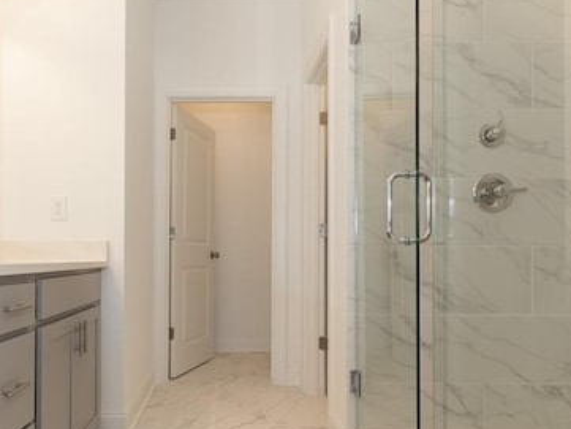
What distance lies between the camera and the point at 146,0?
9.22 ft

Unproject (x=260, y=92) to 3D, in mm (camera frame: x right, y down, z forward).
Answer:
(-193, -802, 3161)

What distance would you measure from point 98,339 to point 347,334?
1.09m

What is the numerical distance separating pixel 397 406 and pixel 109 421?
1.28m

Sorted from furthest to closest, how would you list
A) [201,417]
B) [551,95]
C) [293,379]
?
[293,379] → [201,417] → [551,95]

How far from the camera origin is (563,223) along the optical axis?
6.08ft

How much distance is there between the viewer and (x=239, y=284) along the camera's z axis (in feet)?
13.7

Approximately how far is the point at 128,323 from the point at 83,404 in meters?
0.53

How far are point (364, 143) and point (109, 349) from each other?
4.75 ft

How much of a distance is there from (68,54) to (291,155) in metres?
1.51

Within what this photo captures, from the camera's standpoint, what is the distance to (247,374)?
10.7 ft

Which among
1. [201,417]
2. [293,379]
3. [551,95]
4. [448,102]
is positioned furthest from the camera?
[293,379]

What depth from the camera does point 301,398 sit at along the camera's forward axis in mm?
2743

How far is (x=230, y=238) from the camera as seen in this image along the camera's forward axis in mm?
4208

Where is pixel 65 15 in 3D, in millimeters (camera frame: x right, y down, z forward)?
(-1047, -939, 2128)

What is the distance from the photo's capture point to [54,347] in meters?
1.38

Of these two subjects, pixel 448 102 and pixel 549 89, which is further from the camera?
pixel 549 89

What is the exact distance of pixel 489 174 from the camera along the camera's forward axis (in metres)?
1.68

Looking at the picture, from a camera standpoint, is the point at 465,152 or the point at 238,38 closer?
the point at 465,152

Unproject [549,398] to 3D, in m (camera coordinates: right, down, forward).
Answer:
(0.97, 0.69, 1.84)

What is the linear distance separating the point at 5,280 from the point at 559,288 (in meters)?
1.89

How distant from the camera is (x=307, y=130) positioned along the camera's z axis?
310 centimetres
